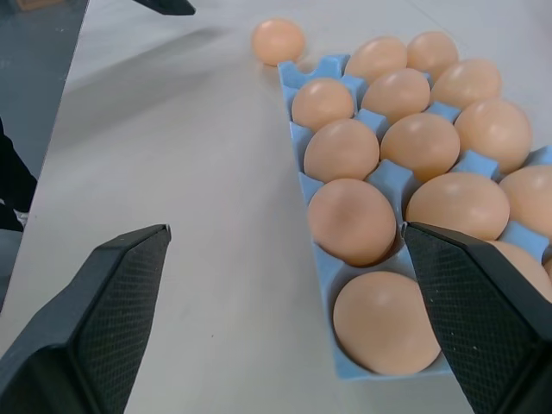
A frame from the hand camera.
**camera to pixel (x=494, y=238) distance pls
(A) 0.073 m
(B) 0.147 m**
(B) 0.147 m

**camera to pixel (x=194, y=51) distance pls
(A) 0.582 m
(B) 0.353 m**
(B) 0.353 m

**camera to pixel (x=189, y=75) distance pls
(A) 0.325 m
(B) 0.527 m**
(A) 0.325 m

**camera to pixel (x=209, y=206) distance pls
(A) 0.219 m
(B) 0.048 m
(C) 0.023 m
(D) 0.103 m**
(A) 0.219 m

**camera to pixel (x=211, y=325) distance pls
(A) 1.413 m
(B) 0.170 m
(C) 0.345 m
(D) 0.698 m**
(B) 0.170 m

